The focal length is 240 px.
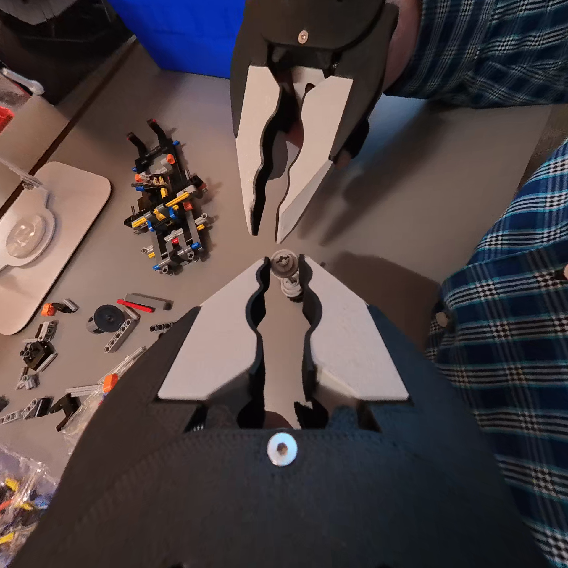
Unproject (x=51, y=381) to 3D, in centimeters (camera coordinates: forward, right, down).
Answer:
(25.2, -24.6, 10.3)

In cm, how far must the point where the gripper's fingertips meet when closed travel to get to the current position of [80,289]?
27.1

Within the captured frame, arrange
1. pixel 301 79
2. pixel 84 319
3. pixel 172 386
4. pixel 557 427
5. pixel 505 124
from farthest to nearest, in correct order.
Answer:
1. pixel 84 319
2. pixel 505 124
3. pixel 301 79
4. pixel 557 427
5. pixel 172 386

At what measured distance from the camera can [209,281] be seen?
0.241 meters

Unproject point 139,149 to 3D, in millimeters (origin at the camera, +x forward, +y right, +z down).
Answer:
(313, -189, -177)

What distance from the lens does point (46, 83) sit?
1.278 ft

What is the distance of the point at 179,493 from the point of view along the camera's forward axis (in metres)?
0.043

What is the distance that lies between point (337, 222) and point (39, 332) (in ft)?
1.129

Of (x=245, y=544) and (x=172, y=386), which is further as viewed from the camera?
(x=172, y=386)

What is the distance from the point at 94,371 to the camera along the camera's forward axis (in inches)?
9.58

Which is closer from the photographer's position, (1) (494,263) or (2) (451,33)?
(1) (494,263)

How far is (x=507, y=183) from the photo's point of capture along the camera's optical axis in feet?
0.655

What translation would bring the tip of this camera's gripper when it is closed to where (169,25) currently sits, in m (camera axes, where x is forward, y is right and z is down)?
(0.133, -0.137, -0.294)

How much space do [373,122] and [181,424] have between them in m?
0.305

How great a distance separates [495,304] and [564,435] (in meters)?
0.055

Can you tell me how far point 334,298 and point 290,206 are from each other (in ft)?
0.277

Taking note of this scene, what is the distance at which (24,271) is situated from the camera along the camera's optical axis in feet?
1.001

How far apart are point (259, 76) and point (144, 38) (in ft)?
1.067

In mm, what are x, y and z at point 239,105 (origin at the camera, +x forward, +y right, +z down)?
(155, -29, -116)

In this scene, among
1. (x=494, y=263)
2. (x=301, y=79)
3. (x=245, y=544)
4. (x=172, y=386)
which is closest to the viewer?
(x=245, y=544)

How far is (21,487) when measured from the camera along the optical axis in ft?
0.711

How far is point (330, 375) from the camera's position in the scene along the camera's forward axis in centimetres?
6.8

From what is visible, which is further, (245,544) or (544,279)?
(544,279)

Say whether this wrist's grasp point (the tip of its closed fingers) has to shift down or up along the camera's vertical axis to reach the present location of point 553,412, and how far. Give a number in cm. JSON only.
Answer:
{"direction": "down", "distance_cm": 6.7}

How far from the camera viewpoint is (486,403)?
115mm

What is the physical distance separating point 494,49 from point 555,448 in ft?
0.890

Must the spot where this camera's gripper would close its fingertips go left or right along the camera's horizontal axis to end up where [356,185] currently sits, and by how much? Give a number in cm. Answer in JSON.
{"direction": "right", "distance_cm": 7.1}
